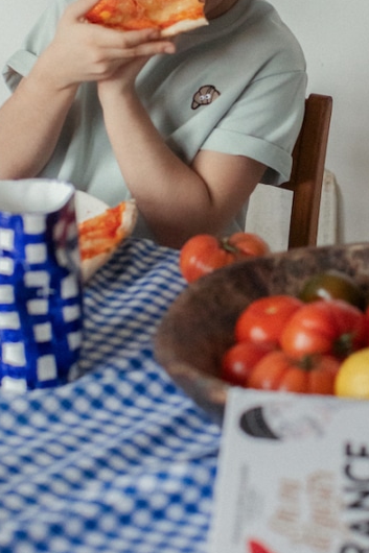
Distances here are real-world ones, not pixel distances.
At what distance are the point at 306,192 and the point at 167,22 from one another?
0.48 m

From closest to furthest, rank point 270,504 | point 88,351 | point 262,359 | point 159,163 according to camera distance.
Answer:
point 270,504 < point 262,359 < point 88,351 < point 159,163

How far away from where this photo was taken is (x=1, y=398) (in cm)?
110

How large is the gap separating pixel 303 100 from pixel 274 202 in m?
0.79

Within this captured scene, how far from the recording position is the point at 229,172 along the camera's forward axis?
1779 mm

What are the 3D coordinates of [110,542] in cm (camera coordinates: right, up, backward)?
(-6, -21, -91)

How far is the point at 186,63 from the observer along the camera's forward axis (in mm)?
1860

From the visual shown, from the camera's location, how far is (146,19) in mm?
1567

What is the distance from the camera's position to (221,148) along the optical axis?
5.85ft

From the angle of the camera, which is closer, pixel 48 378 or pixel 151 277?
pixel 48 378

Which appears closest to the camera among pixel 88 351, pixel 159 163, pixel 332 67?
pixel 88 351

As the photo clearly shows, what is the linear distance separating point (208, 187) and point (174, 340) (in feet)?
2.57

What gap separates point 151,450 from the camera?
1.03m

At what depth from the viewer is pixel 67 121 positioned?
1.90 meters

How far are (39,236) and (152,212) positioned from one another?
27.6 inches

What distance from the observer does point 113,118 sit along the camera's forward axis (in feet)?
5.43

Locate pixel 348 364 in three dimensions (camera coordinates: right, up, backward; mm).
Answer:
(140, -75, -951)

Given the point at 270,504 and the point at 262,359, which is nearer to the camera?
the point at 270,504

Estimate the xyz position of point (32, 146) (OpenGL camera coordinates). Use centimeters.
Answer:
(-24, 21, -177)

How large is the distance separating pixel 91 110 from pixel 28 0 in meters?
0.97

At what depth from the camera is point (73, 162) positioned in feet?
6.24

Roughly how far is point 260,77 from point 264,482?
3.72 feet

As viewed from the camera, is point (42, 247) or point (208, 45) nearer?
point (42, 247)
